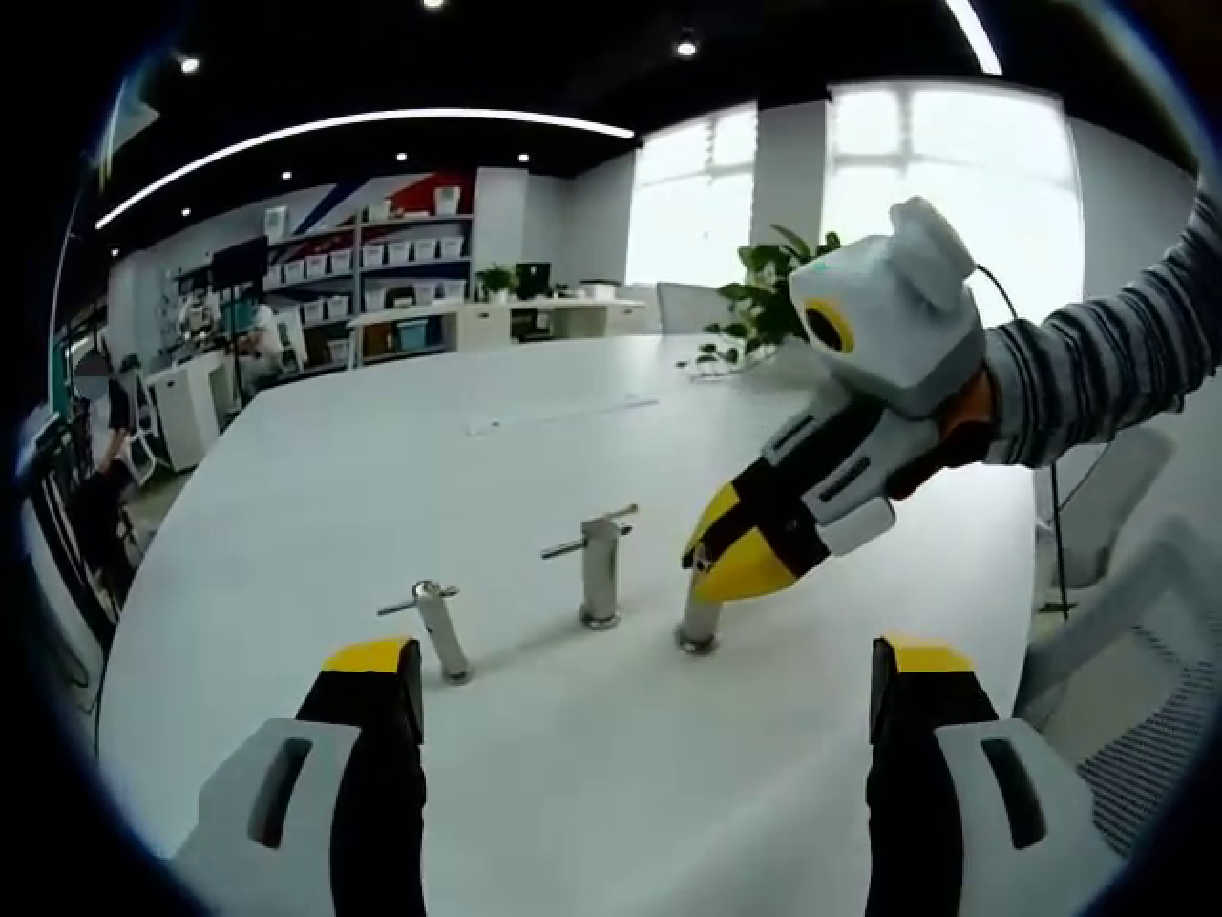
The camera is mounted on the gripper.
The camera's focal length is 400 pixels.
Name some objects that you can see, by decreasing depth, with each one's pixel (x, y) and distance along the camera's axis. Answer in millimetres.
white storage bin: [453, 291], 4252 mm
white storage bin: [449, 247], 4048 mm
white storage bin: [424, 249], 3870 mm
white storage bin: [447, 199], 3836 mm
white storage bin: [371, 255], 3514 mm
green potted plant: [497, 279], 2939 mm
white desk: [468, 325], 2502 mm
gray mesh chair: [684, 308], 1433 mm
green potted plant: [764, 318], 780 mm

